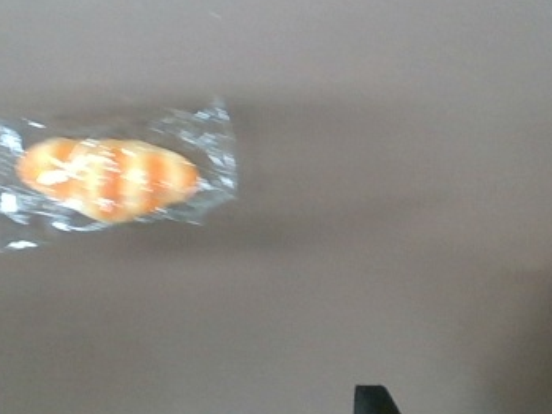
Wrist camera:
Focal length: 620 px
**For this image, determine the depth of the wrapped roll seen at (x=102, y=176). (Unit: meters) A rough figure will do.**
0.44 meters

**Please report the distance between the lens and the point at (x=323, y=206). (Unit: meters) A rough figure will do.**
0.51 meters

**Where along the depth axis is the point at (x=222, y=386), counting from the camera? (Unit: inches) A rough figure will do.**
22 inches

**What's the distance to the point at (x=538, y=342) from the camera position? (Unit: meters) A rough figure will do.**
0.59 meters

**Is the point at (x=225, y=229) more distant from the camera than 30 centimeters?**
yep

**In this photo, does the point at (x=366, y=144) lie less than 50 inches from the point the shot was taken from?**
yep

